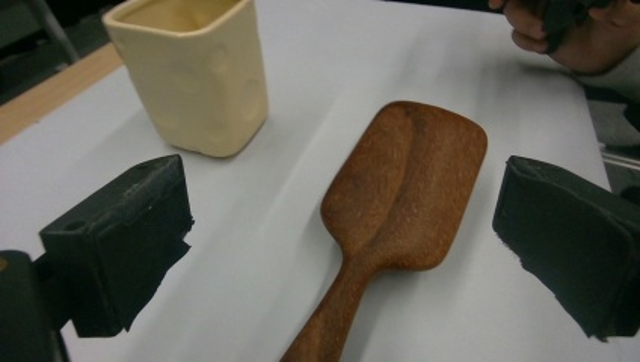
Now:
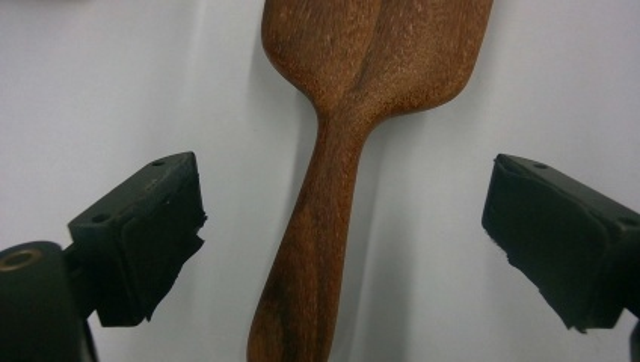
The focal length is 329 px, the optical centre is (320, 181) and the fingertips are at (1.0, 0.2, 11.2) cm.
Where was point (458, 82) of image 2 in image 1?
[435, 257]
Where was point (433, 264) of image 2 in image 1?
out of view
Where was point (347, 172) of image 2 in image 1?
[354, 297]
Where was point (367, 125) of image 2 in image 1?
[372, 270]
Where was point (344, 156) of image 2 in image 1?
[354, 286]
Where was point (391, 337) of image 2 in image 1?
out of view
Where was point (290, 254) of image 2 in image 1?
[301, 343]
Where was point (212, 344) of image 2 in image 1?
out of view
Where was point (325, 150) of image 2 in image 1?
[342, 278]
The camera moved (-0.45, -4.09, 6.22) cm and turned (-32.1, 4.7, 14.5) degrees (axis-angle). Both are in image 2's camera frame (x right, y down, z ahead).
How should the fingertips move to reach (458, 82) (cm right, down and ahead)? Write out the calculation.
Same point in image 1: (435, 257)
Lens distortion: small
Without the rotation = (435, 257) rotated by (32.1, -4.7, -14.5) degrees = (402, 40)
Parallax in x = 402 − 458 = -56 px
Pixels from centre = 402 − 320 = 82 px
Depth = (focal length × move right − pixels from centre × move ahead) ÷ parallax = (329 × (-0.45) − 82 × 6.22) ÷ (-56) = (-148.05 − 510.04) ÷ (-56) = -658.09 ÷ (-56) = 11.8 cm
Right of the camera = (x − centre x) × depth ÷ focal length = (458 − 320) × 11.8 ÷ 329 = 4.9 cm
Down from the camera = (y − centre y) × depth ÷ focal length = (82 − 181) × 11.8 ÷ 329 = -3.6 cm
From the fingertips = (right, down, depth) − fingertips = (4.9, -3.6, 11.8) − (1.0, 0.2, 11.2) = (3.9, -3.8, 0.6) cm
Would closing now pinch that exact spot? no
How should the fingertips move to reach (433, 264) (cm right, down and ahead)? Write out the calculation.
Same point in image 1: out of view, so can't triangulate
Depth ≈ 14.0 cm
Right of the camera = (x − centre x) × depth ÷ focal length = (433 − 320) × 14.0 ÷ 329 = 4.8 cm
Down from the camera = (y − centre y) × depth ÷ focal length = (264 − 181) × 14.0 ÷ 329 = 3.5 cm
From the fingertips = (right, down, depth) − fingertips = (4.8, 3.5, 14.0) − (1.0, 0.2, 11.2) = (3.8, 3.3, 2.8) cm
Would closing now pinch that exact spot? no
